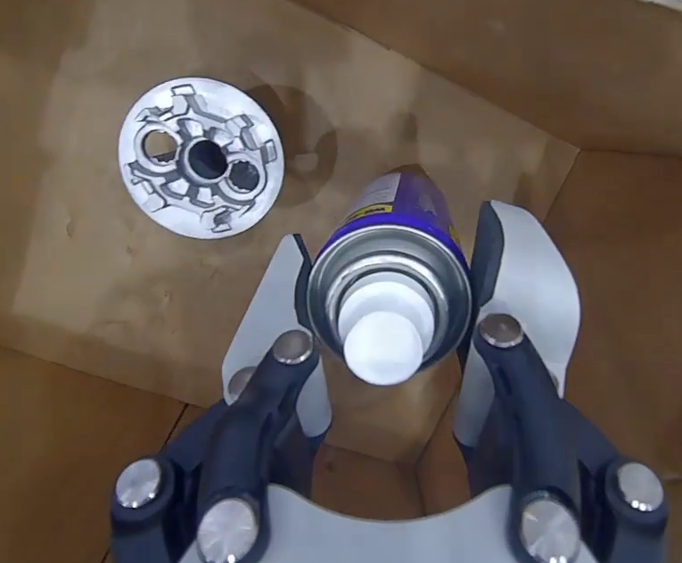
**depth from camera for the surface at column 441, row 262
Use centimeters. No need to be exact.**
That's 10 centimeters.

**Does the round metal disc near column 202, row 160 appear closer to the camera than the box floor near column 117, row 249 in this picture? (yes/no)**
Yes

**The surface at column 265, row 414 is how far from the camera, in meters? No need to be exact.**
Its depth is about 0.08 meters.

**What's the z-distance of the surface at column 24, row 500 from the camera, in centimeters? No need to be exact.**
I'd estimate 19 centimeters.

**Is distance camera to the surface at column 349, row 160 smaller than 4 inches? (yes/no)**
No

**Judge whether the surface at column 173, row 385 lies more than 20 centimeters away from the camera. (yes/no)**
Yes

